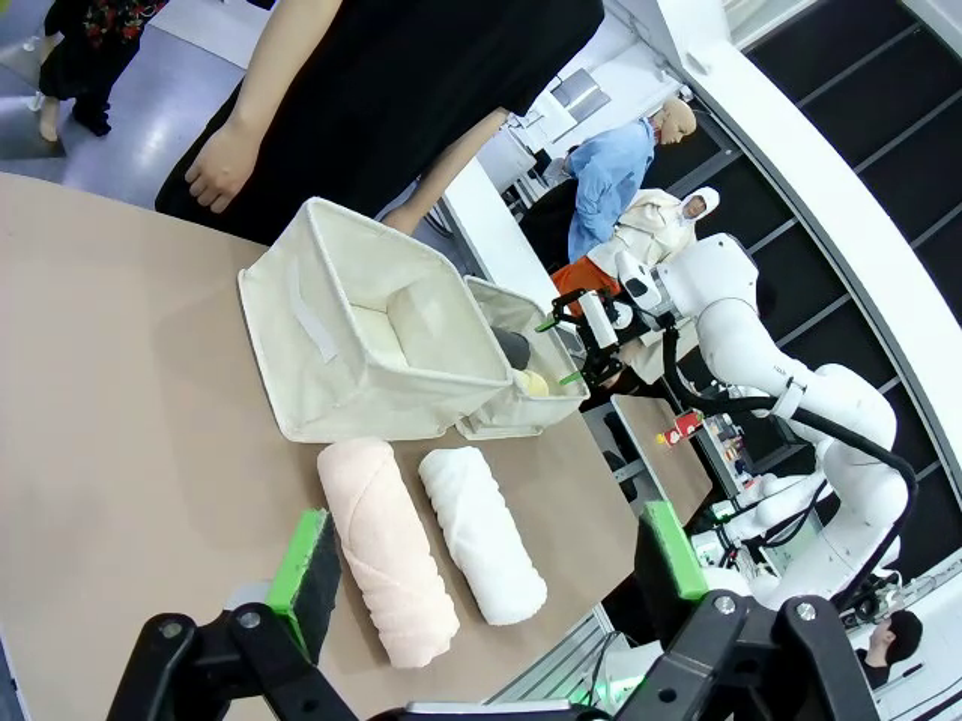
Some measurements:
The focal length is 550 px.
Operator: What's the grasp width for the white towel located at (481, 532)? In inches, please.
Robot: roughly 3.3 in
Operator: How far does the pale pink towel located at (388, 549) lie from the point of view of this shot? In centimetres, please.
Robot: roughly 45.3 cm
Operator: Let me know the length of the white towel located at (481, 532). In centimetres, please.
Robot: roughly 21.5 cm
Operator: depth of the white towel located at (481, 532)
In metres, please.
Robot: roughly 0.579 m
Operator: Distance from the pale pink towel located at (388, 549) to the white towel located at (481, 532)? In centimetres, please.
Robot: roughly 15.2 cm
